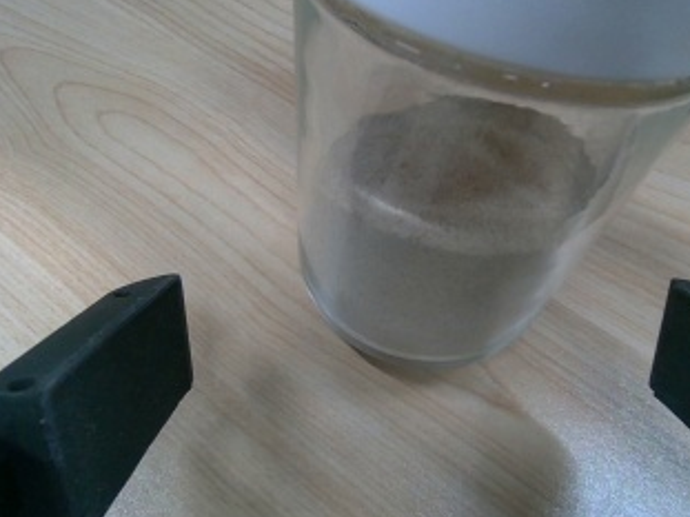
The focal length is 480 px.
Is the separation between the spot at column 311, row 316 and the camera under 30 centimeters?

yes

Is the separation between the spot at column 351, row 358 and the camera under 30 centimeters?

yes

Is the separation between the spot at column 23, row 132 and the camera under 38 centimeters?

yes

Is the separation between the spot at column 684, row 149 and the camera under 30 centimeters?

yes

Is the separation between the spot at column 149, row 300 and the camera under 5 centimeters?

no

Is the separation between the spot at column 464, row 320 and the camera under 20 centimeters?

yes

